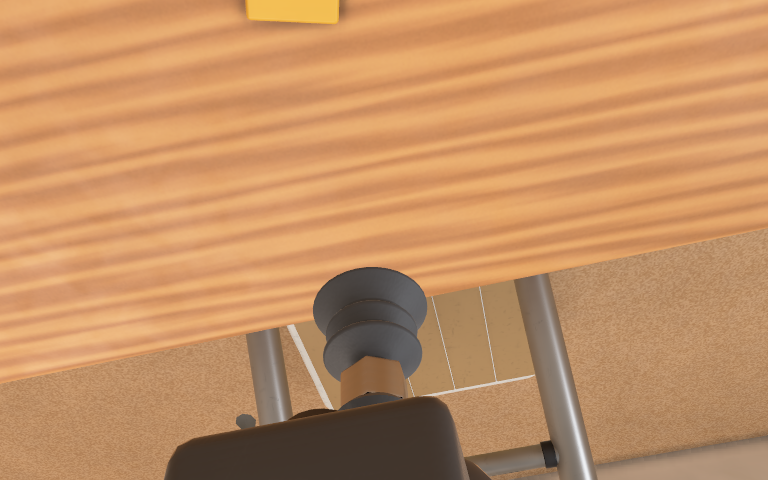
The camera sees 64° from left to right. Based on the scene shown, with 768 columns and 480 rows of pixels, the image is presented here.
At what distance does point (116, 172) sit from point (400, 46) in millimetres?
159

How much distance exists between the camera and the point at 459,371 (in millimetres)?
1380

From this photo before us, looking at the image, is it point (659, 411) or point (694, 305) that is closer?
point (694, 305)

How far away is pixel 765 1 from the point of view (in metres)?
0.28

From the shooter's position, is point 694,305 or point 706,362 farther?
point 706,362

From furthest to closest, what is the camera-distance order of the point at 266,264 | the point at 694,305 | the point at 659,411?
the point at 659,411 > the point at 694,305 > the point at 266,264

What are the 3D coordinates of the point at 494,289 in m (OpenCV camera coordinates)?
(0.220, 0.098, 1.225)

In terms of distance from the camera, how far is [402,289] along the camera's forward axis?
0.421ft

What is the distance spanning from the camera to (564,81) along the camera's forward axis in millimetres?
300

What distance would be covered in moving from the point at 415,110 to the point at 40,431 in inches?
68.89

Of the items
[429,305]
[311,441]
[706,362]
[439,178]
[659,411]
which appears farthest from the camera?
[659,411]

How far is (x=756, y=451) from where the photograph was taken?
72.98 inches

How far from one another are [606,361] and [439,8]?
151.0 cm

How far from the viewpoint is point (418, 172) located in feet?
1.08

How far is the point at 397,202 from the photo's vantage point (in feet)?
1.11

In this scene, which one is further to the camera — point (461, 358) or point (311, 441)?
point (461, 358)

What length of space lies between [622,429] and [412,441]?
6.449 feet

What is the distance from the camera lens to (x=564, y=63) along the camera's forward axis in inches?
11.57

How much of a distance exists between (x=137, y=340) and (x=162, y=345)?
1.6 centimetres

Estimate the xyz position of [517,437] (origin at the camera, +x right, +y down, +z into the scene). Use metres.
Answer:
(0.392, 0.581, 1.811)

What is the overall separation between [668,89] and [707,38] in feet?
0.09

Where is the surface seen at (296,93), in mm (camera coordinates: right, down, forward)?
(-42, -70, 296)

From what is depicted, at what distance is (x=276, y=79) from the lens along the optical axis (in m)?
0.29
